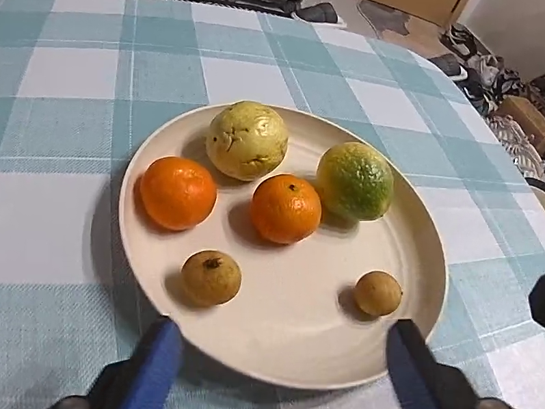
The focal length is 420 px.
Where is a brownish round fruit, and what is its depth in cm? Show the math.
Location: (212, 275)
Endpoints: (182, 278), (241, 278)
Size in the image = 241 - 182 = 59 px
Real size ≈ 2.8 cm
Depth = focal length * real size / size in the image = 420 * 2.8 / 59 = 19.9 cm
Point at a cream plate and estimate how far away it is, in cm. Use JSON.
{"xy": [292, 328], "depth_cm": 21.6}
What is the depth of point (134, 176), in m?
0.220
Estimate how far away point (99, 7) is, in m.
0.361
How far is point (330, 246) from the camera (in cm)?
26.0
